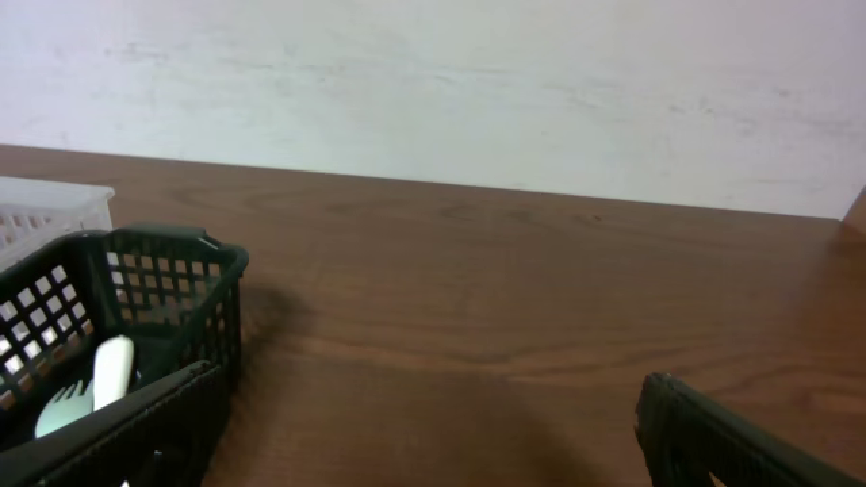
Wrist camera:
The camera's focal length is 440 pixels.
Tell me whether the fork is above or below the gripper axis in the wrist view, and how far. Down: 12.4 centimeters
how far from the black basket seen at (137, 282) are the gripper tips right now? 30.1 centimeters
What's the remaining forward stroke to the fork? 12.1 centimeters
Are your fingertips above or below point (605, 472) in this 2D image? Above
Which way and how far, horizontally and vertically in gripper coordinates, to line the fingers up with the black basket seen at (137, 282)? Left: 21.0 centimeters and down: 8.5 centimeters
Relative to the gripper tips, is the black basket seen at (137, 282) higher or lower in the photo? Higher
